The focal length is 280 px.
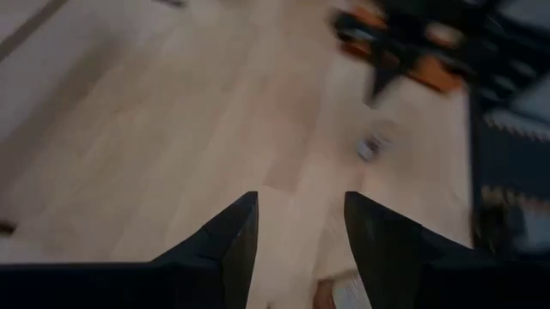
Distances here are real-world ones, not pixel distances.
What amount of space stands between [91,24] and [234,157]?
1.033 feet

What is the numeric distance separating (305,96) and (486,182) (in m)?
0.308

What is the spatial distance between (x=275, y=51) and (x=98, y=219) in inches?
14.03

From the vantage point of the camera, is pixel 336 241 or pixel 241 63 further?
pixel 241 63

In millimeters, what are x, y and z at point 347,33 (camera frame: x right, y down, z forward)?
(93, -163, 365)

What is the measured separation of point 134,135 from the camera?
35.9cm

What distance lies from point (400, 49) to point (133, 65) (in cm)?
36.7

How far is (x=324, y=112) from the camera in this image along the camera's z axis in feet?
1.413

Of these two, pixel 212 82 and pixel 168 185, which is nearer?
pixel 168 185

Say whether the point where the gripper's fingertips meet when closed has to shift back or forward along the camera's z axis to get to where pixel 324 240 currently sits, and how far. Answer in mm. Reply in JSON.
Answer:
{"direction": "forward", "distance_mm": 233}

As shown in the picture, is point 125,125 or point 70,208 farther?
point 125,125

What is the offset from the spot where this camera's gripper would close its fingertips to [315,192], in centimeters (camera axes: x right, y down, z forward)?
(4.2, 2.7, 25.9)

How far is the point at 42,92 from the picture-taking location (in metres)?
0.363

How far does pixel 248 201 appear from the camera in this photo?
0.317 ft

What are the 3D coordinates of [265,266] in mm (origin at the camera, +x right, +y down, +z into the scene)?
(-13, 125, 318)

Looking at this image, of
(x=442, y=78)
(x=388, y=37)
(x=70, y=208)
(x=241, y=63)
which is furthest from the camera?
(x=442, y=78)

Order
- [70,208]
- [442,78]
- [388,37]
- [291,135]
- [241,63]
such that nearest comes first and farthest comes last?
[70,208]
[388,37]
[291,135]
[241,63]
[442,78]

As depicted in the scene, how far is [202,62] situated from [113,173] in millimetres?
211

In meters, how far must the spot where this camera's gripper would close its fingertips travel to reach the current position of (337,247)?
0.258

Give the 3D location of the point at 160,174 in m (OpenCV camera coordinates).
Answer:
(-0.144, 0.021, 0.342)

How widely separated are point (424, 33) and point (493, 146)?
0.872 feet

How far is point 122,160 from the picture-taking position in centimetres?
34.2

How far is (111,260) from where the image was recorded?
29.3cm

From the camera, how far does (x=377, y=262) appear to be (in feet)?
0.261

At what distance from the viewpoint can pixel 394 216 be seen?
83 mm

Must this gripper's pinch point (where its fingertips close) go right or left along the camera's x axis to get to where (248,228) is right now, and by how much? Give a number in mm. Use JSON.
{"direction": "left", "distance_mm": 18}

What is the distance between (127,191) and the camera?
327 mm
